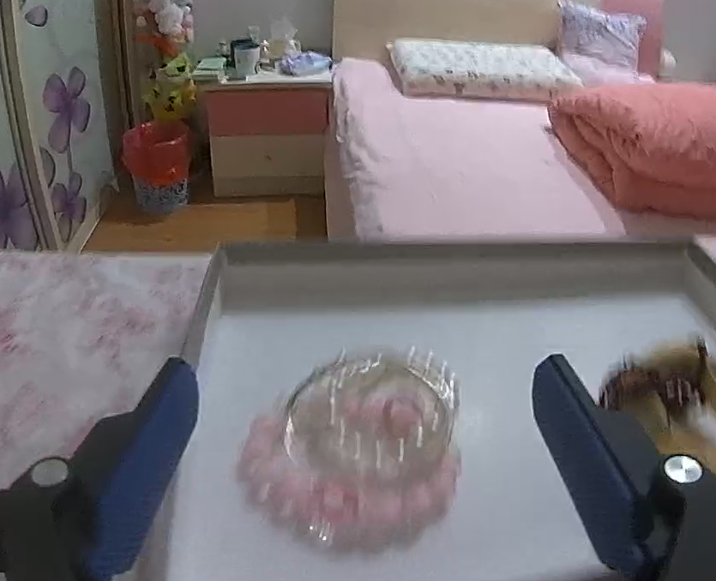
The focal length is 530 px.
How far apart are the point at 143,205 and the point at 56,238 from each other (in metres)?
0.458

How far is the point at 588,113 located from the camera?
48.33 inches

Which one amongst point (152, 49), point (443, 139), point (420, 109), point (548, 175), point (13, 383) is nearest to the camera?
point (13, 383)

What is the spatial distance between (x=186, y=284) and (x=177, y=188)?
1.630 meters

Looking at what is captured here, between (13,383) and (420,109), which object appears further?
(420,109)

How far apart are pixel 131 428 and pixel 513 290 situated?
27.1 cm

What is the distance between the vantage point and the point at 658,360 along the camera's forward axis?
223 mm

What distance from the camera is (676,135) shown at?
3.224ft

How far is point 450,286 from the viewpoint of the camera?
315mm

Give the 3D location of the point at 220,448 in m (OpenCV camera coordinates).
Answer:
(-0.061, 0.072, 0.224)

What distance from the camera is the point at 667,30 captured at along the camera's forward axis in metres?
1.966

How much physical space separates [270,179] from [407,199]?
0.960 m

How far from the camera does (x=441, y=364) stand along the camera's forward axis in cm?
27.4

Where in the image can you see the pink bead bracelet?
(348, 488)

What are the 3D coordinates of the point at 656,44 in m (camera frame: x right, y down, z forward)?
(1.349, -1.072, 1.900)

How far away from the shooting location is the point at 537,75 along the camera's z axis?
5.347 feet

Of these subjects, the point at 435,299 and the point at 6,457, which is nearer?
the point at 6,457

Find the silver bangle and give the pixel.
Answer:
(370, 419)

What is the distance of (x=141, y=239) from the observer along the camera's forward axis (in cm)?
171.0
